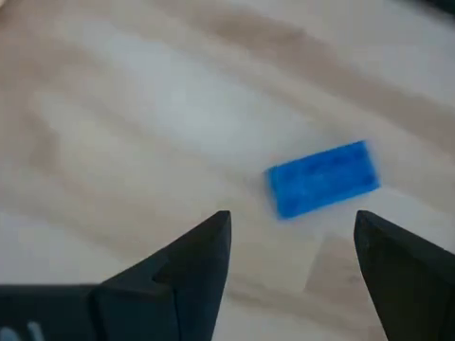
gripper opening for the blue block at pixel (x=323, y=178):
1.3 inches
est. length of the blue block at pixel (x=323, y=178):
2.6 inches
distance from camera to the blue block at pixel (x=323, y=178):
7.4 inches
